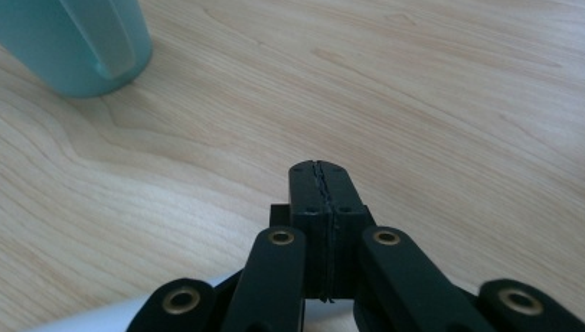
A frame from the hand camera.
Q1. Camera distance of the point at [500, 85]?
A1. 18.7 cm

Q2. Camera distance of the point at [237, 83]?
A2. 19.0 cm

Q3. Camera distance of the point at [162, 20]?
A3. 22.2 cm

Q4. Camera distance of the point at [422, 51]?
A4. 20.3 cm

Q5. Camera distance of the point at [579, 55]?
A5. 20.0 cm

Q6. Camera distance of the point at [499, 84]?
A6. 18.8 cm

